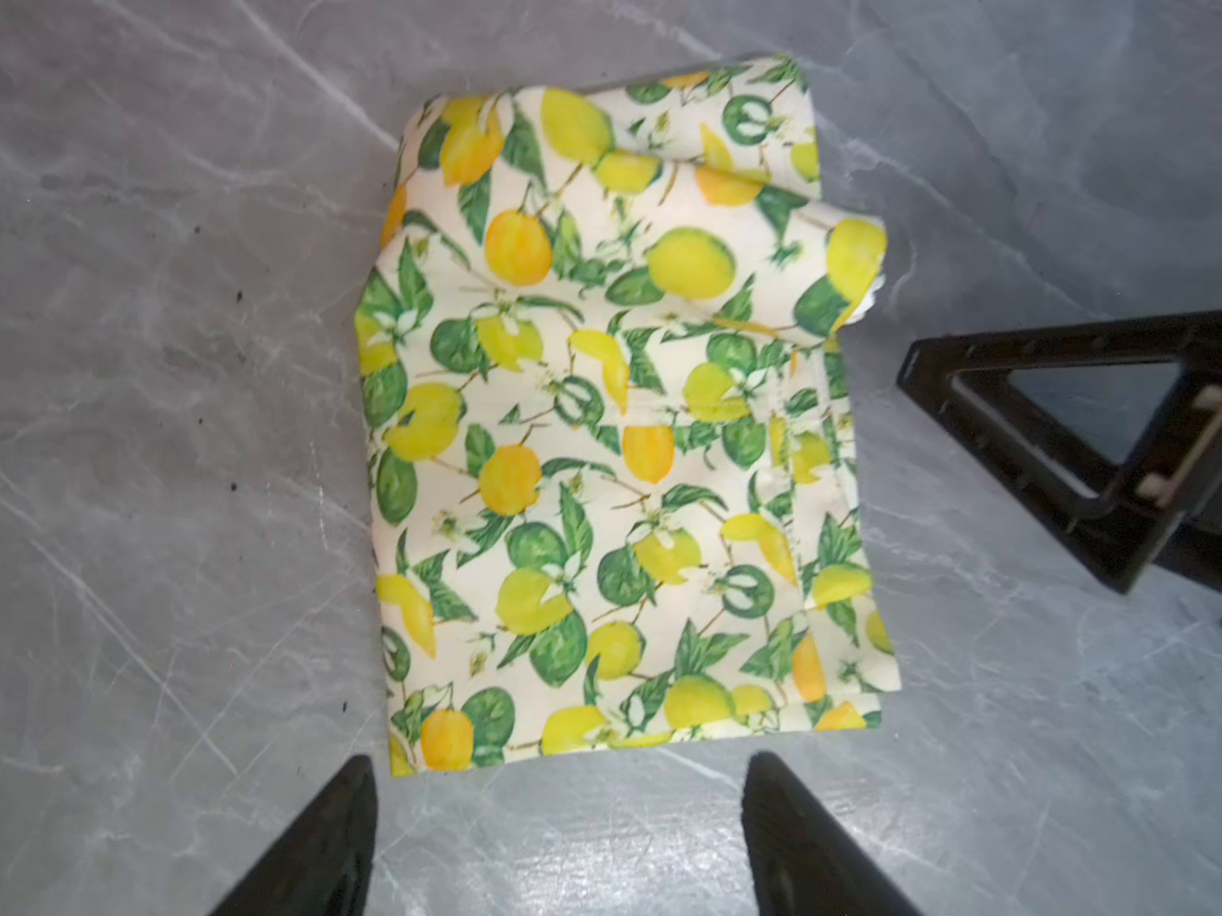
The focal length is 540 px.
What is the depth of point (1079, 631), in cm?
22.3
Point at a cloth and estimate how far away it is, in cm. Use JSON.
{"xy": [619, 277], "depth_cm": 16.5}
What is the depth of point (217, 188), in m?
0.226
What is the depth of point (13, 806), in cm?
20.7
